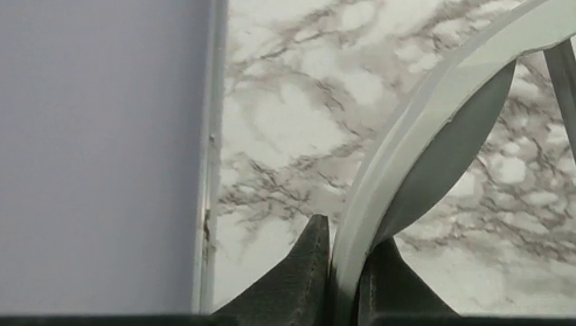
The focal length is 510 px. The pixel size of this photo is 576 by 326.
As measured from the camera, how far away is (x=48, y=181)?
0.457m

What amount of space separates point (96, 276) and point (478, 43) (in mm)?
461

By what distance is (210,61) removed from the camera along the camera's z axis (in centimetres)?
59.6

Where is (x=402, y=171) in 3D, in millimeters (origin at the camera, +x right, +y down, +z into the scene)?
(22, 2, 94)

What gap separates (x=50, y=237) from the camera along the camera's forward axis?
0.454 meters

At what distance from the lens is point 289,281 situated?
0.310ft

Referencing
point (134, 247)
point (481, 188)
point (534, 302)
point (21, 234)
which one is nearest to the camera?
point (534, 302)

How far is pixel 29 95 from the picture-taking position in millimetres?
449

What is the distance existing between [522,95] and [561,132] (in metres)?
0.043

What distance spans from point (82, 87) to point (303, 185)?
21.6cm

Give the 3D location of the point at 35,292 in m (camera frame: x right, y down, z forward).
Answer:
(-0.198, 0.104, 0.442)

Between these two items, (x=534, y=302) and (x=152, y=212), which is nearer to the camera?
(x=534, y=302)

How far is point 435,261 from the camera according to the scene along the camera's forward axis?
0.400 metres

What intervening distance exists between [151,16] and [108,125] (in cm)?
13.2

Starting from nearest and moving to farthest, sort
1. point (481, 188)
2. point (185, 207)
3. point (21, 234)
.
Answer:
point (481, 188)
point (21, 234)
point (185, 207)

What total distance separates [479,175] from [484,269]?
0.244ft

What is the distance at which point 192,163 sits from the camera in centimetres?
59.0

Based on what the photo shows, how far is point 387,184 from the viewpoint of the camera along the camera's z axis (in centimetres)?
9.5

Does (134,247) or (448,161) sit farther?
(134,247)

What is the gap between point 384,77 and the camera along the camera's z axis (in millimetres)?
451

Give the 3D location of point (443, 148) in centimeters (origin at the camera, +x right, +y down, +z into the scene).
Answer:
(3.1, -0.3, 9.8)

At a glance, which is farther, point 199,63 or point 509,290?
point 199,63

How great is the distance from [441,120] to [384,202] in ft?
0.062
